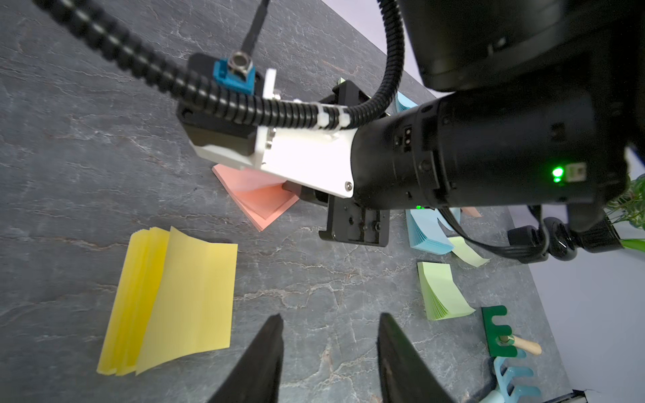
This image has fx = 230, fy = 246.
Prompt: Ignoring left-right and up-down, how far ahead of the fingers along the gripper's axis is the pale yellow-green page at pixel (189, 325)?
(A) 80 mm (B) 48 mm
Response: B

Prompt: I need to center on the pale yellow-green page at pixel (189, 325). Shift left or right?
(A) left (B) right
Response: A

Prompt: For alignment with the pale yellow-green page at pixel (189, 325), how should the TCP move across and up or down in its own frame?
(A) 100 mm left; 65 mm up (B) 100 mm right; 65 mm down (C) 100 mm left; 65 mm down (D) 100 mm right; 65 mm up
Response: C

